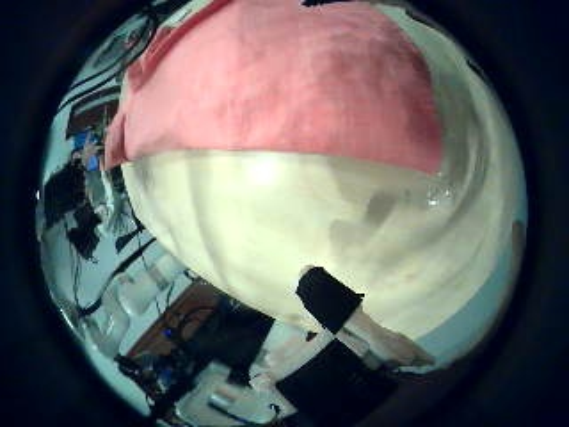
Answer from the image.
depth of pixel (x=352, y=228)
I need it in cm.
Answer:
About 10.6 centimeters.
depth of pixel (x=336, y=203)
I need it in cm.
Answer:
About 10.3 centimeters.
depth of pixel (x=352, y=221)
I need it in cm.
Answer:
About 10.3 centimeters.
